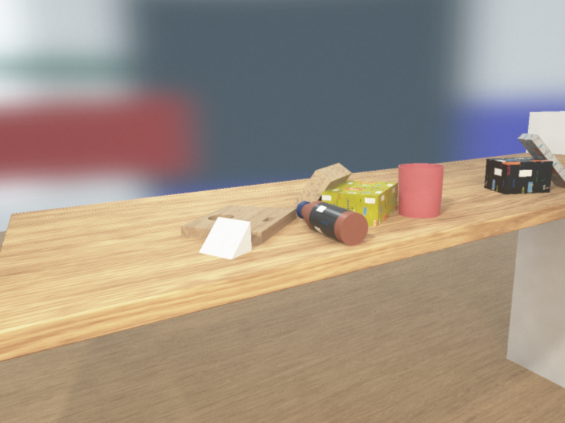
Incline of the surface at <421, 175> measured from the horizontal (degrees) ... 89°
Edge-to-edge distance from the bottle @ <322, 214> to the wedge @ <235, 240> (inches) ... 4 inches
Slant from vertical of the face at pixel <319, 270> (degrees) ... 0°
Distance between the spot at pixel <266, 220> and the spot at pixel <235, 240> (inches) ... 5 inches
